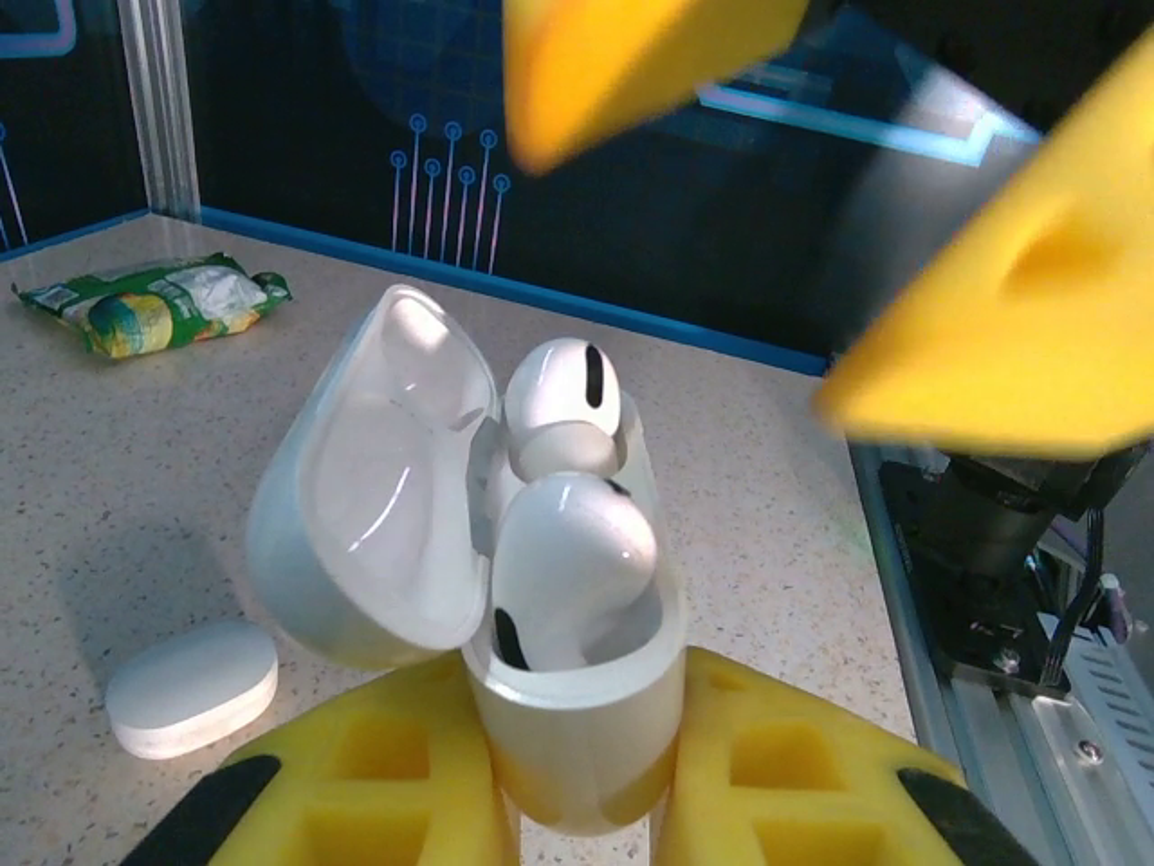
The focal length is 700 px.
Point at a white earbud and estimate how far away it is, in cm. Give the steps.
Position in the image: (574, 558)
Edge pixels: (493, 571), (653, 571)
Span in the image = 653 - 493 = 160 px
Actual span ≈ 1.5 cm
Depth = focal length × actual span / span in the image = 700 × 1.5 / 160 = 6.6 cm
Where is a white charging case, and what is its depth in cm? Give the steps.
Position in the image: (202, 684)
Edge pixels: (174, 639), (214, 740)
Span in the image = √((214 - 174)² + (740 - 639)²) = 109 px
Actual span ≈ 4.2 cm
Depth = focal length × actual span / span in the image = 700 × 4.2 / 109 = 27.0 cm
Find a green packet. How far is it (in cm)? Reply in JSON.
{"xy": [157, 305], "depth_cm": 49.4}
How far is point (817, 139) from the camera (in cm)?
62.7
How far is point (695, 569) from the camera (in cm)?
40.3
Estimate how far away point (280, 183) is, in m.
0.751
